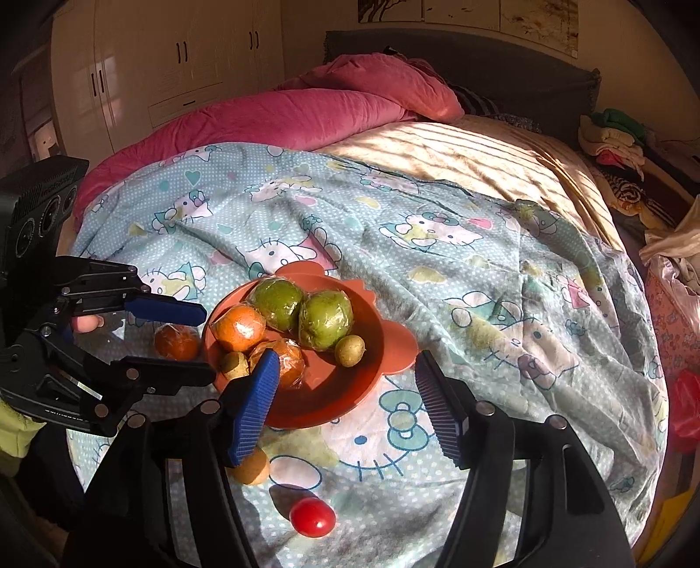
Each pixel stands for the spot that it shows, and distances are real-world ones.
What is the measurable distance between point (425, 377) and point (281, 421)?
0.098m

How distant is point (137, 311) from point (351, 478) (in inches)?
7.10

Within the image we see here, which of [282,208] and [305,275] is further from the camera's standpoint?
[282,208]

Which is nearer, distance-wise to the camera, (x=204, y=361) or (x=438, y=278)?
(x=204, y=361)

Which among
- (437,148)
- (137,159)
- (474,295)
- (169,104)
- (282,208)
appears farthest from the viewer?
(169,104)

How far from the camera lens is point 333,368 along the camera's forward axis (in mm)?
196

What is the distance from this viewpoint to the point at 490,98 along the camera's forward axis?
3.797ft

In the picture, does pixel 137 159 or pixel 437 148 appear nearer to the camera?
pixel 137 159

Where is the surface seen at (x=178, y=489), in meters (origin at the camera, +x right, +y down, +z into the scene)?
(-0.119, 0.143, 0.121)

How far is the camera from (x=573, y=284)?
233 mm

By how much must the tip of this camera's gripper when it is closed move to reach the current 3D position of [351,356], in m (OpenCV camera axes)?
(0.002, 0.011, 0.055)

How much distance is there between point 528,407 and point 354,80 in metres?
0.935

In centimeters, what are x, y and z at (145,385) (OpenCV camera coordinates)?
(-10.2, 4.9, 10.1)

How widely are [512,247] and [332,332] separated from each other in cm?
26.0

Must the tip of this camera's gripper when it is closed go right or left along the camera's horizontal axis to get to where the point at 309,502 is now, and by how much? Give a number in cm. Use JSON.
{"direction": "left", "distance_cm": 2.3}

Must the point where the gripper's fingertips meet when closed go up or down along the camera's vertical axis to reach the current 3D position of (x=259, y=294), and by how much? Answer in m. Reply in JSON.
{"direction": "up", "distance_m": 0.031}

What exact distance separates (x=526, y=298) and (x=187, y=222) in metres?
0.418

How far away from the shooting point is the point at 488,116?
1.133 meters

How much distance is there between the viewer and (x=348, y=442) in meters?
0.147

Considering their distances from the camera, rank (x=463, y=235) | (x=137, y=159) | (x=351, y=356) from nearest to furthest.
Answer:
1. (x=351, y=356)
2. (x=463, y=235)
3. (x=137, y=159)

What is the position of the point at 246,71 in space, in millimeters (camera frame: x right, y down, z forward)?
(-954, -2056, 1793)

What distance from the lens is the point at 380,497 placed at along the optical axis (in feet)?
0.411

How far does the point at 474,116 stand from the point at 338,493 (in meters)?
1.549

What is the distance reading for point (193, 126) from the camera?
0.446 meters

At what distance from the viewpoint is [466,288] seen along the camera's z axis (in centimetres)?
24.4

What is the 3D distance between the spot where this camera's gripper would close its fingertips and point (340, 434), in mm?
60

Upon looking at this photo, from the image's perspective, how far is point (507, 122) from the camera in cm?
111.5
